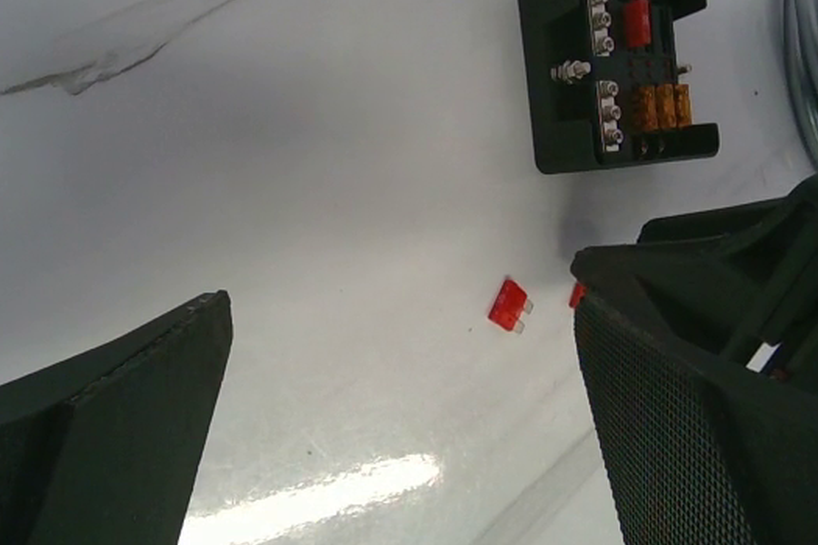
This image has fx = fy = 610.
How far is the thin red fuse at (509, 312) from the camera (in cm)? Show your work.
Actual span ≈ 1.9 cm
Endpoints: (502, 328), (521, 289)
Span in pixels = √((521 - 502)² + (328 - 289)²) = 43 px
Distance from the camera = focal length × actual span / span in pixels = 610 × 1.9 / 43 = 27.0 cm
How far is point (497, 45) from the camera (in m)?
0.26
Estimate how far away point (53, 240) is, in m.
0.17
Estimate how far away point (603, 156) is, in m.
0.26
